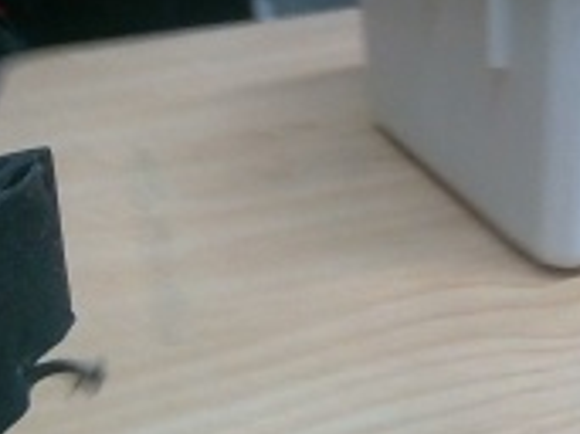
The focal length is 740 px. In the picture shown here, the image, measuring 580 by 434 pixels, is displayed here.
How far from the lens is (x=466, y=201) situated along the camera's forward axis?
11.12 inches

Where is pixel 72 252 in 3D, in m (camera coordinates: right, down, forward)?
(-0.080, 0.013, 0.281)

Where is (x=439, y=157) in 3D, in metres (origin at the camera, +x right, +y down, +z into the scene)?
(0.061, -0.024, 0.293)

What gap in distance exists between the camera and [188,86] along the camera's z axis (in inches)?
16.36

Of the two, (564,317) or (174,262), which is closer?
(564,317)

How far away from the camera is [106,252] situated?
27.9cm

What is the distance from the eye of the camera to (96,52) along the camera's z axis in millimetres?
477

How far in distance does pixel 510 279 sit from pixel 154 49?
31.0 centimetres

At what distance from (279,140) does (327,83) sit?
72 millimetres

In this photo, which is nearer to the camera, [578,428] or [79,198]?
[578,428]

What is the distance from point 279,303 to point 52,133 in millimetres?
188

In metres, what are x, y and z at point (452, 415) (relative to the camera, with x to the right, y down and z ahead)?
(0.044, 0.052, 0.197)

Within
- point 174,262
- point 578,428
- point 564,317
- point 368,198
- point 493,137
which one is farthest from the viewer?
point 368,198

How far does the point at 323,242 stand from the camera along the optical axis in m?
0.27

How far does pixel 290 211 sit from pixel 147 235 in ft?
0.18

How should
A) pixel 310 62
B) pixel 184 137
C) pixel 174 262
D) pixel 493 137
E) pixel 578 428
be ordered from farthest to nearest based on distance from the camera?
pixel 310 62 > pixel 184 137 > pixel 174 262 > pixel 493 137 > pixel 578 428

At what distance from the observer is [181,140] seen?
1.167 ft

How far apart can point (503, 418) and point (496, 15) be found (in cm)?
11.8

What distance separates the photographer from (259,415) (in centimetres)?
20.4

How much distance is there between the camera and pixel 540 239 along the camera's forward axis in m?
0.24

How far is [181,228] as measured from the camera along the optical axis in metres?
0.29

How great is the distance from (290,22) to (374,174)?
0.766 feet

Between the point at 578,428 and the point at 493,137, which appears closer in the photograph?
the point at 578,428
